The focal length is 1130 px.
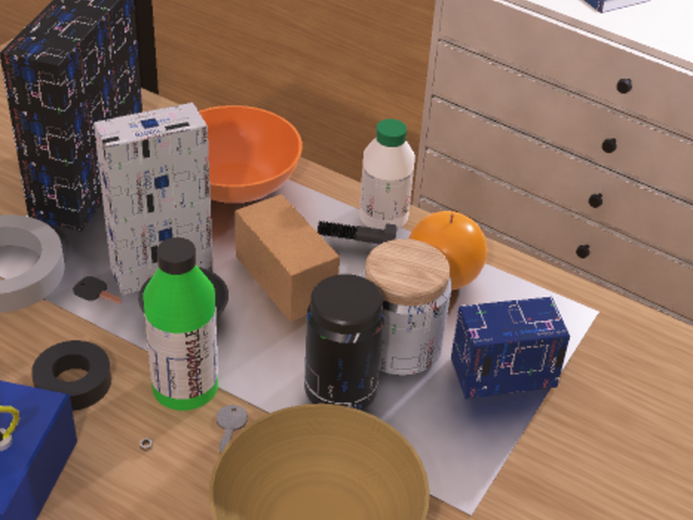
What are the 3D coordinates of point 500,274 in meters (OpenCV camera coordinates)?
(0.155, 0.014, 1.135)

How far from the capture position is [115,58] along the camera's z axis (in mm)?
1132

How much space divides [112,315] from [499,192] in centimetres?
137.3

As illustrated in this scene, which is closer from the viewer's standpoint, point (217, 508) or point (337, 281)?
point (217, 508)

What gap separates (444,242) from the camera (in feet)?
3.50

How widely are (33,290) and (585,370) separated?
0.52 metres

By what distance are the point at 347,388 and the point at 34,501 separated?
0.861 ft

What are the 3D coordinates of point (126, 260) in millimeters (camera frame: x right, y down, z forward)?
(-202, 1, 1061)

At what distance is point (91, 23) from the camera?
1075 mm

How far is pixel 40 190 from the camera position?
3.706ft

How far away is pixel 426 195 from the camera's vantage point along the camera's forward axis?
8.078 ft

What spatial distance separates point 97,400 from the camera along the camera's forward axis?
3.249 ft

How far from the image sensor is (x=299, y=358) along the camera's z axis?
1.04 meters

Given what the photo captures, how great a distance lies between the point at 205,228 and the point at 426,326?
238 millimetres

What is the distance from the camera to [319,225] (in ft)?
3.77
